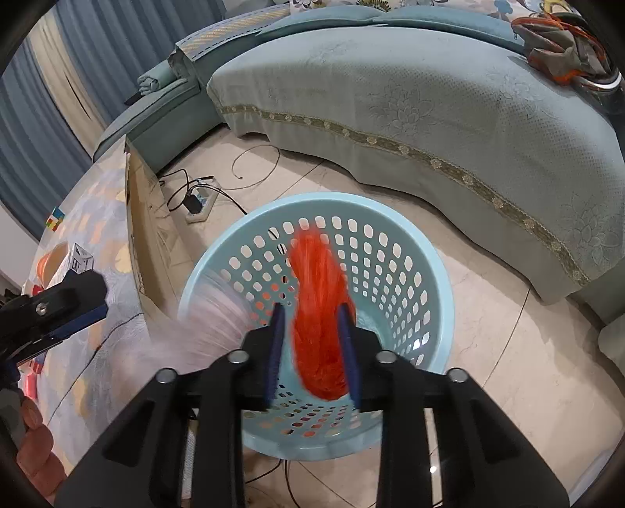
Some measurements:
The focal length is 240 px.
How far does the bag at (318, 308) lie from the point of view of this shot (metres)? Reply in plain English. The camera is separated from the bag at (318, 308) by 0.129 metres.
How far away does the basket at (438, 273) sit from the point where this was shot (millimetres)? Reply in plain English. The basket at (438, 273) is at a depth of 191 millimetres.
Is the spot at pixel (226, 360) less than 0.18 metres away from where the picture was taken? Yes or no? Yes.
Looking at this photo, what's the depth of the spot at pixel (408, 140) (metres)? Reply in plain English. In camera coordinates, the spot at pixel (408, 140) has a depth of 0.458 metres.
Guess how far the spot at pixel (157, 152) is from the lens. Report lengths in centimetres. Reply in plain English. The spot at pixel (157, 152) lies at roughly 106.3 centimetres from the camera.
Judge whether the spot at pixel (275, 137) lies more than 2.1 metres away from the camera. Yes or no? No.
